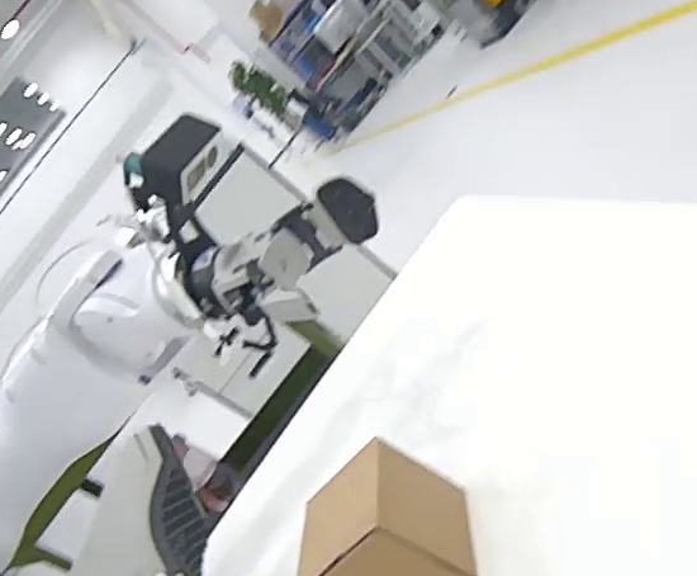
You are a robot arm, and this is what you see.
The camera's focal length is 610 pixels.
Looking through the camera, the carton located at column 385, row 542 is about 0.34m away.
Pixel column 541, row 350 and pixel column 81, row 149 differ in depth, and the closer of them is pixel column 541, row 350.
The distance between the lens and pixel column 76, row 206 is 6.60m.
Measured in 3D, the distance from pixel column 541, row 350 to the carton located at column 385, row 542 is 0.19m.
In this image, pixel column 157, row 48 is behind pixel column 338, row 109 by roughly 1.54m.
